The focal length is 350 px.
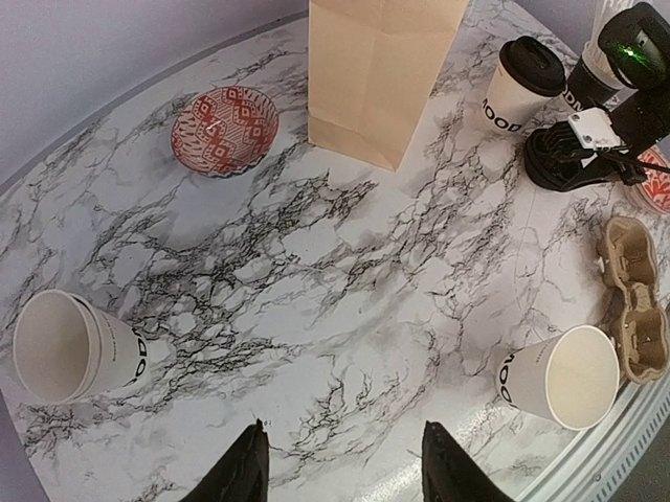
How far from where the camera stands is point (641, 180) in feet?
0.925

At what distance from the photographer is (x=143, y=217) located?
0.363 metres

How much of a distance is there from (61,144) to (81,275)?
221 mm

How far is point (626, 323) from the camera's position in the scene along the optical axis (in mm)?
353

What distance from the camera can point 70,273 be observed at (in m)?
0.337

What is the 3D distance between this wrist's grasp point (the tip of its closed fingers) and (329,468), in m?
0.256

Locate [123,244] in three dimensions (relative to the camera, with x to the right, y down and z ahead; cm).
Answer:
(-25.0, -1.6, 35.2)

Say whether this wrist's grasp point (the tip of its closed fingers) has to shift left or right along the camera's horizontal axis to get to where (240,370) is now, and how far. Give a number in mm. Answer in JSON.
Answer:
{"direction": "left", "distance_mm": 100}

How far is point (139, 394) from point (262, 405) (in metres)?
0.133

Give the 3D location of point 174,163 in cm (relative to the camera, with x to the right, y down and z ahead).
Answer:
(-20.2, -11.4, 38.5)

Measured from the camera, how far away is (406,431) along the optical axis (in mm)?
315

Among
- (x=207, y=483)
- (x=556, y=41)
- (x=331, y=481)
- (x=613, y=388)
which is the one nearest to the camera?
(x=207, y=483)

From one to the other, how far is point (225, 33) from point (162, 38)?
4.06 inches

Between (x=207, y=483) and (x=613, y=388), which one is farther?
(x=613, y=388)

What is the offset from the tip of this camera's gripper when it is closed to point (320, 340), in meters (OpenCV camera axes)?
(-0.021, 0.027, 0.244)

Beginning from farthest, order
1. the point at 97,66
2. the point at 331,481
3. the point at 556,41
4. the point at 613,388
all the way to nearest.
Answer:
the point at 556,41 → the point at 97,66 → the point at 331,481 → the point at 613,388

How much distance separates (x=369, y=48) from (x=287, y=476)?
38.5 centimetres

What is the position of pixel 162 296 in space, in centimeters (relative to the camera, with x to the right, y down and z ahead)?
(-18.8, 4.0, 33.9)

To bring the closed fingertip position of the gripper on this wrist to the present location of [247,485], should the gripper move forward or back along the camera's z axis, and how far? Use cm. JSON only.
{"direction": "back", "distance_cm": 2.0}

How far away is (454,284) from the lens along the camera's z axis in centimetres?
36.1

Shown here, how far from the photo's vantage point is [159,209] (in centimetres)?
36.7

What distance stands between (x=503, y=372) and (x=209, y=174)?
35.3 centimetres

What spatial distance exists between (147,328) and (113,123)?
0.296 meters

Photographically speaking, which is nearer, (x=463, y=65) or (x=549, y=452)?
(x=549, y=452)

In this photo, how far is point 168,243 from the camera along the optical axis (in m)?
0.356

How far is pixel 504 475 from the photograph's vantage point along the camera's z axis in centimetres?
30.2

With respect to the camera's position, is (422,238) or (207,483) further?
(422,238)
